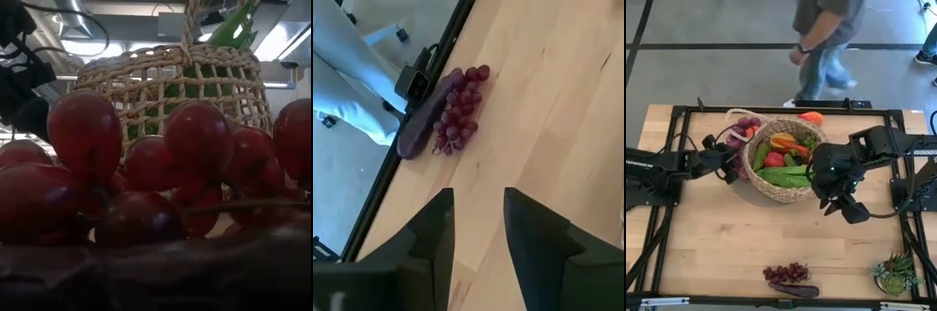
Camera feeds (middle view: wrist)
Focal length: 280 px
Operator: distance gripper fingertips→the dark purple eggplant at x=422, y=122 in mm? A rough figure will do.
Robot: roughly 336 mm
